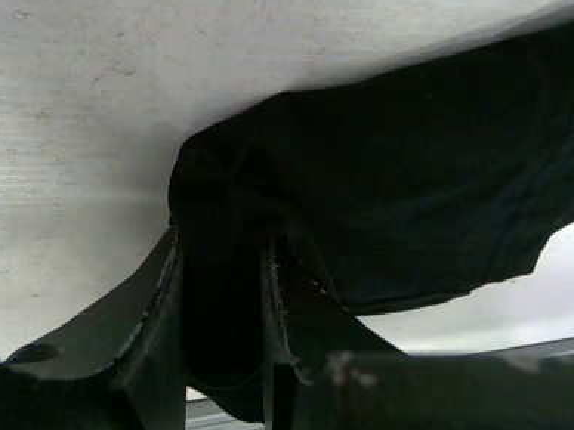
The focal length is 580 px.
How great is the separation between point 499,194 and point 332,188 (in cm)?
5.7

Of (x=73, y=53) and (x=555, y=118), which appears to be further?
(x=555, y=118)

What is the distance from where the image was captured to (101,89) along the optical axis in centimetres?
11.5

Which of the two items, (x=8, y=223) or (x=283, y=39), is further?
(x=8, y=223)

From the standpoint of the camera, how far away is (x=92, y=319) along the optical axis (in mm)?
86

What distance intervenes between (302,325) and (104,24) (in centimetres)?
6.5

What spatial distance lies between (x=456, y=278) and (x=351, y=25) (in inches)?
4.59

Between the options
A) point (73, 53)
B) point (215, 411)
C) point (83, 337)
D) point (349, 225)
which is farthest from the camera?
point (215, 411)

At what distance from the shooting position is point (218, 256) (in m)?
0.14

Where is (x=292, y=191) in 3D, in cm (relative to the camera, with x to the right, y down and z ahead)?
(0.1, -0.6, 15.0)

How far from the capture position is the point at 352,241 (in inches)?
6.82

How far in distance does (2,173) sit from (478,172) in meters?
0.12

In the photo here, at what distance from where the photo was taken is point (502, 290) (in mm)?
288

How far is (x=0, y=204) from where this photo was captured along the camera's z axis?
135 mm

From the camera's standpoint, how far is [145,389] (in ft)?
0.23

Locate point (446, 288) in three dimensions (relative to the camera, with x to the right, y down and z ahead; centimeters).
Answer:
(5.6, 2.6, 21.3)

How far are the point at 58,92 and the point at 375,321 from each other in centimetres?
19.3

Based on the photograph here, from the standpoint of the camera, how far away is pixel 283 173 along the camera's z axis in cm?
14.6

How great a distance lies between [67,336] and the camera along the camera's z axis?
0.259 feet

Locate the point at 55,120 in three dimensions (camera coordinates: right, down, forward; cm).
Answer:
(-4.9, -2.0, 11.9)

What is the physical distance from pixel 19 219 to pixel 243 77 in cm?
6.7

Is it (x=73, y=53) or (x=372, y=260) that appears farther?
(x=372, y=260)

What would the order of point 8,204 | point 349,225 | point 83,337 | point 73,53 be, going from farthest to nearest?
1. point 349,225
2. point 8,204
3. point 73,53
4. point 83,337
